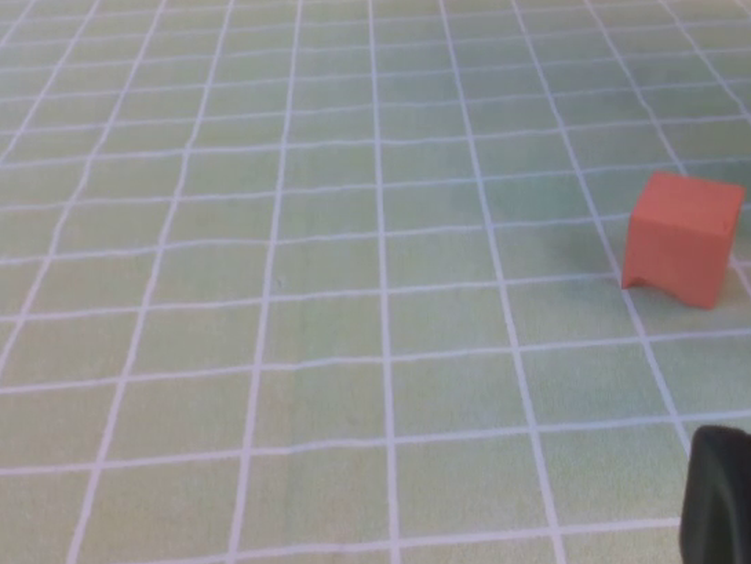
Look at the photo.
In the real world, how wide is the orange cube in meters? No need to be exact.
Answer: 0.04 m
